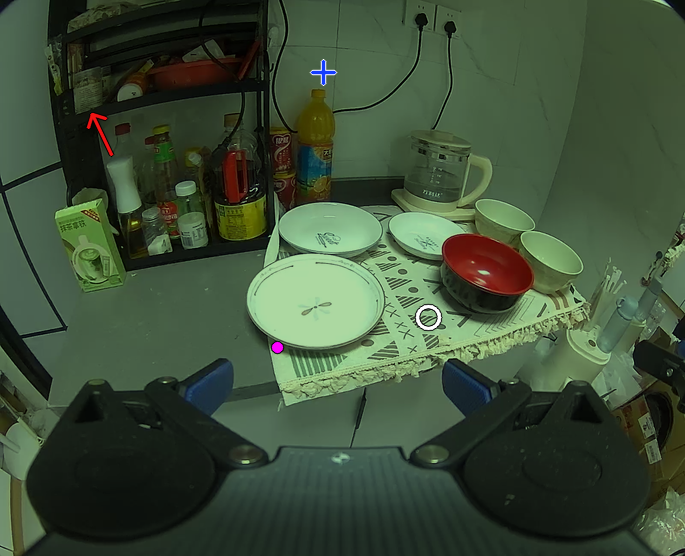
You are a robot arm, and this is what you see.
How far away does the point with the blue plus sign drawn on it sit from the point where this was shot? About 595 millimetres.
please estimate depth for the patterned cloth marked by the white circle 477 millimetres from the camera.
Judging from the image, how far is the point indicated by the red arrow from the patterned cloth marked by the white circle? Just about 645 millimetres.
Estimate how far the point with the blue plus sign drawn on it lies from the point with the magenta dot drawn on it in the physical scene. roughly 586 millimetres
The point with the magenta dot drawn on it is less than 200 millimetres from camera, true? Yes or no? No.
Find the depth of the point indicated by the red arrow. It's about 344 millimetres away.
